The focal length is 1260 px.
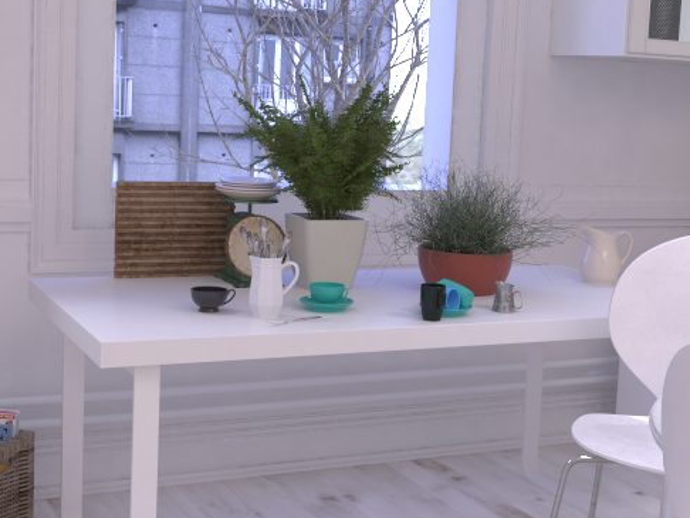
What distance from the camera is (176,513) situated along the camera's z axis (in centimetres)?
329

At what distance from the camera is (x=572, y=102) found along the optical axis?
393 cm

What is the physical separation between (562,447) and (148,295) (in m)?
1.65

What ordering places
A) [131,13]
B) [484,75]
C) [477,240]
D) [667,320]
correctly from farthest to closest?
1. [131,13]
2. [484,75]
3. [477,240]
4. [667,320]

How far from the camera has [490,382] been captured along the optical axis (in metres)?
3.96

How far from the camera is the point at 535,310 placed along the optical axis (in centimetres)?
291

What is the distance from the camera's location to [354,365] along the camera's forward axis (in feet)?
12.3

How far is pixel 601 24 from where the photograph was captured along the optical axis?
3.61 meters

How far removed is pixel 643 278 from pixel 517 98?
1.29 metres

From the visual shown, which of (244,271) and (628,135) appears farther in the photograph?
(628,135)

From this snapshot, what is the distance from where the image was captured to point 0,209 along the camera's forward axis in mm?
3262

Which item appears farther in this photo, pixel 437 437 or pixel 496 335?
pixel 437 437

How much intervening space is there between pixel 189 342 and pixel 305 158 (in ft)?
2.10

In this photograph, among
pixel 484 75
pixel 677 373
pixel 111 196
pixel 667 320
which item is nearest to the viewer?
pixel 677 373

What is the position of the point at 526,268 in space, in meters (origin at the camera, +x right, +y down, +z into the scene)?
(0.51, 0.03, 3.55)

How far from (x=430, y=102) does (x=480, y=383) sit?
90 centimetres

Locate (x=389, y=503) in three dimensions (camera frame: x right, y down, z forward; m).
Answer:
(0.12, 0.66, 3.41)

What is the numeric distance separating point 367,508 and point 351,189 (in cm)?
89

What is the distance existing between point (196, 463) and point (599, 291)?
1.23 metres

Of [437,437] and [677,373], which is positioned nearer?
[677,373]

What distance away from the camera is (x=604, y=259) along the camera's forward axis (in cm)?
329

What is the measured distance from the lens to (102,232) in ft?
11.1

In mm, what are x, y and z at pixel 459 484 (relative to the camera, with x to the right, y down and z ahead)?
(326, 642, 3582)
